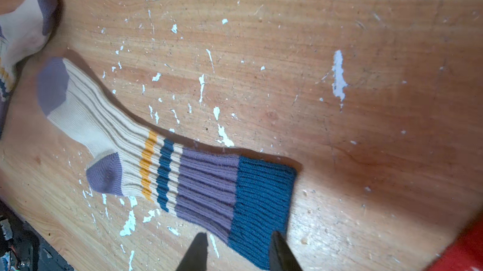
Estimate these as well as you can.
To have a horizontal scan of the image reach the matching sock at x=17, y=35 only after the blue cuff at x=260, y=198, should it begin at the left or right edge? right
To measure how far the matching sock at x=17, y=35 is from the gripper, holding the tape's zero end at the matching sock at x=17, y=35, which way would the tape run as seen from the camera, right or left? right
